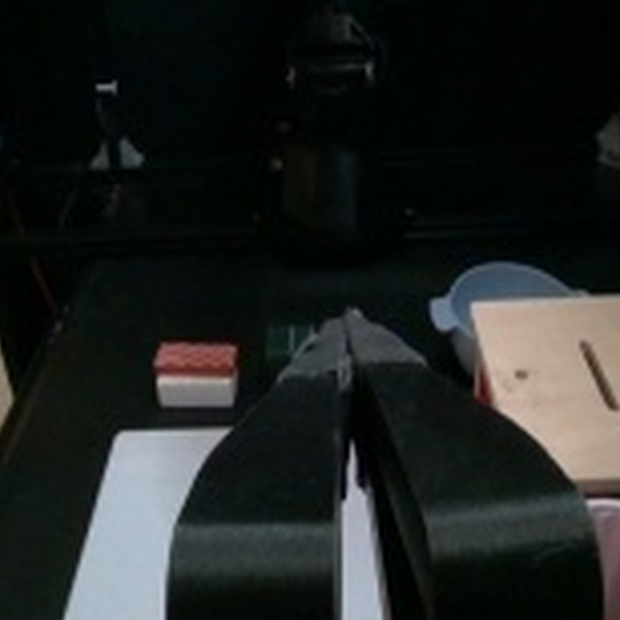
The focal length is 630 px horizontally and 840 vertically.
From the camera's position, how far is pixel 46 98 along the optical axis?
92.2cm

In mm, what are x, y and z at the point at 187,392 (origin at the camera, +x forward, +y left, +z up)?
(610, 118, -59)

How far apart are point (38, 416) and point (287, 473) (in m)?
0.613

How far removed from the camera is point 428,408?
9.9 centimetres

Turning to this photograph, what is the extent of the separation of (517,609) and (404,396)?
0.036 m

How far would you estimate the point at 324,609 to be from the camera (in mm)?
72

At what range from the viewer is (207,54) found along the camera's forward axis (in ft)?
2.913

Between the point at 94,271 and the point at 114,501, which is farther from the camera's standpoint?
the point at 94,271

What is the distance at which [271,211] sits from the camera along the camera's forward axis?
0.853 m

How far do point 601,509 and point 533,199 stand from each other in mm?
561

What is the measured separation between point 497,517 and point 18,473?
1.917ft

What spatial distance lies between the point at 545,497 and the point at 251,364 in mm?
603

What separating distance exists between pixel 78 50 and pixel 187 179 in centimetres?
20.4

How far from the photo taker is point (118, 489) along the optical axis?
1.816 ft

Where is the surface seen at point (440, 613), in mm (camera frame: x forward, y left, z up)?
(73, -15, -26)

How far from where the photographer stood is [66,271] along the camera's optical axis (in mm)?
842

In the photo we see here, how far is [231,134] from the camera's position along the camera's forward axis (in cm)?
93.2

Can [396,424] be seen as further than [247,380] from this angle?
No

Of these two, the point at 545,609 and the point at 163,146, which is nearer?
the point at 545,609

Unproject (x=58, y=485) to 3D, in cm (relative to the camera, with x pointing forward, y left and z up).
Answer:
(56.4, 22.3, -11.6)

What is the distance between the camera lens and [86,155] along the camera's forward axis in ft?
3.119

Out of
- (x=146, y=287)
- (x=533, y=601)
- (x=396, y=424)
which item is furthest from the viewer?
(x=146, y=287)

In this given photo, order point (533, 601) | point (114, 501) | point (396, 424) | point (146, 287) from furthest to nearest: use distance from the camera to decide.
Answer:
point (146, 287), point (114, 501), point (396, 424), point (533, 601)
